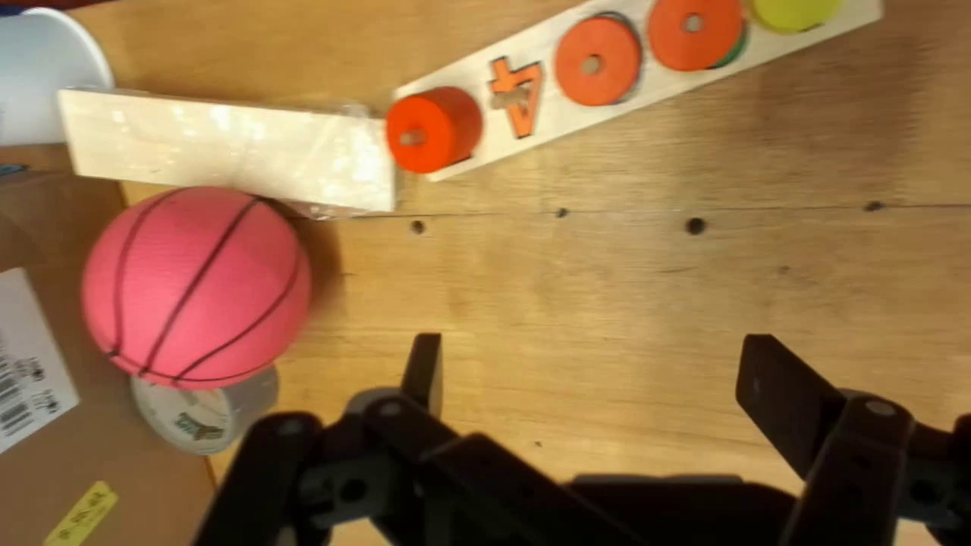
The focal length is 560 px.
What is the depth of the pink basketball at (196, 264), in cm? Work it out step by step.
True size: about 11.1 cm
Endpoints: (196, 187), (196, 388)
Apparent size = 388 - 187 = 201 px
Depth = focal length * true size / apparent size = 560 * 11.1 / 201 = 30.9 cm
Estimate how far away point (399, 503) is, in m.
0.115
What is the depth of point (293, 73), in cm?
32.6
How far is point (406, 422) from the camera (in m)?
0.111
